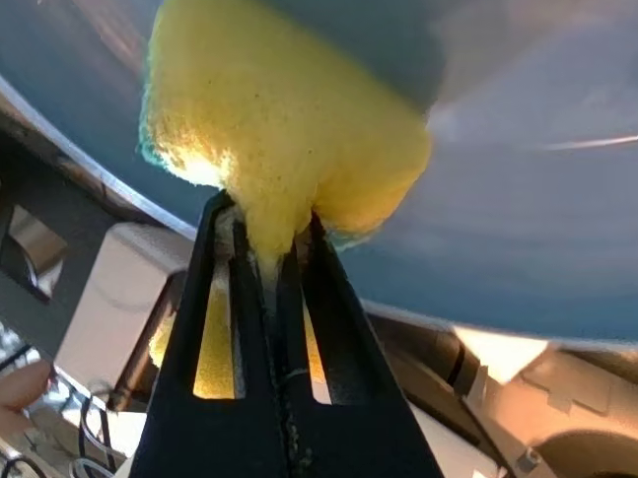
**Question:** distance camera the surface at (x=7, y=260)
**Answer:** 45.1 cm, roughly.

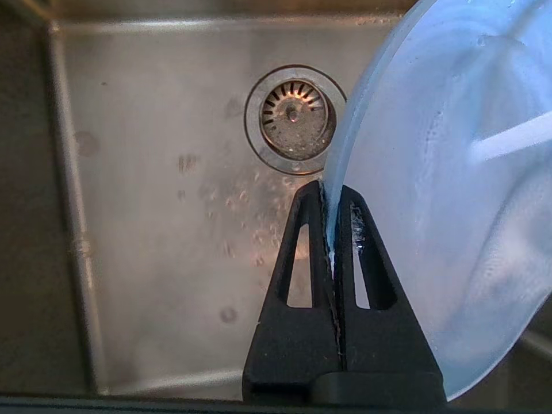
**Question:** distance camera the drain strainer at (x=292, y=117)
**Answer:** 39.9 cm, roughly.

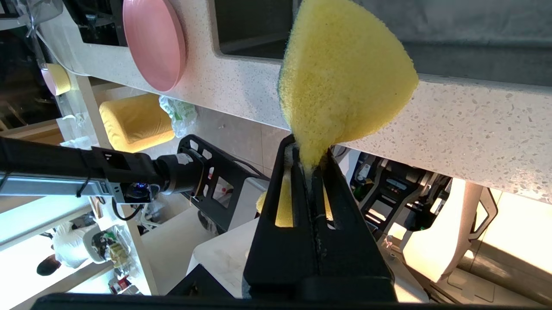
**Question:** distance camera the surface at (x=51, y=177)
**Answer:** 38.9 cm, roughly.

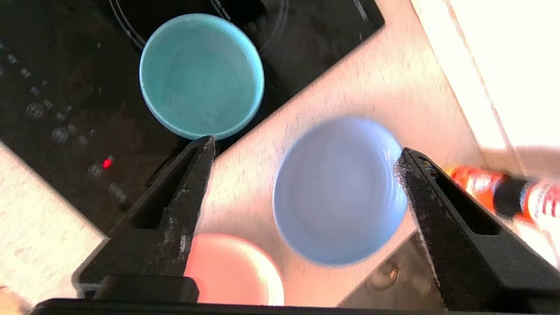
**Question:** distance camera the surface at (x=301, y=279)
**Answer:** 39.9 cm, roughly.

